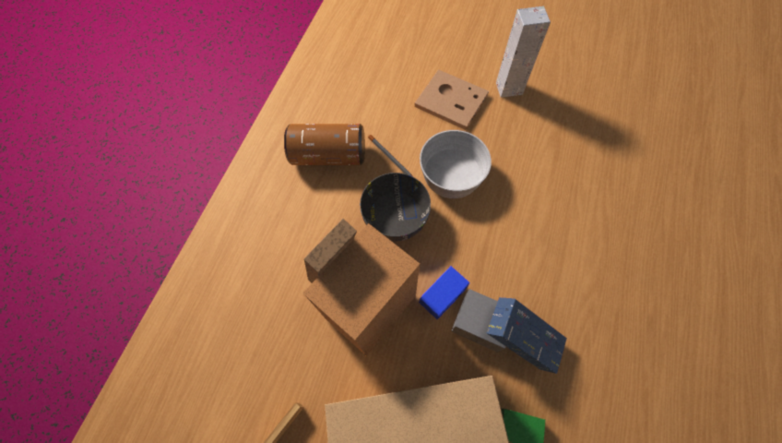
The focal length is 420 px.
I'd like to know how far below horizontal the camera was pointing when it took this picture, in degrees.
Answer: 66
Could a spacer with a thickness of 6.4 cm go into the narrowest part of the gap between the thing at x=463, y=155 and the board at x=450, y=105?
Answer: No.
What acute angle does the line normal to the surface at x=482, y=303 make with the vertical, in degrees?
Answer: 0
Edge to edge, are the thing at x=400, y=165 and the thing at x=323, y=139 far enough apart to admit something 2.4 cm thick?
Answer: No.
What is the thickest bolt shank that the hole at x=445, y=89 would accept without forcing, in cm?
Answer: 2.6
